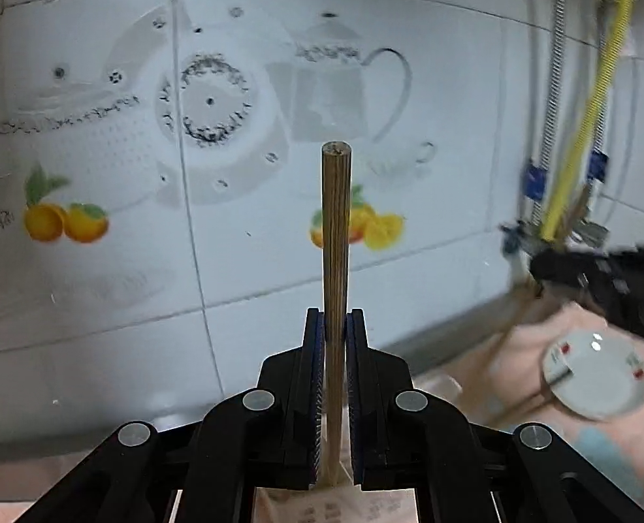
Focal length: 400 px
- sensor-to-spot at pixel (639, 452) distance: 35.6 cm.
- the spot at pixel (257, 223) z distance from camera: 31.3 cm.
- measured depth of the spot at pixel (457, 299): 47.7 cm.
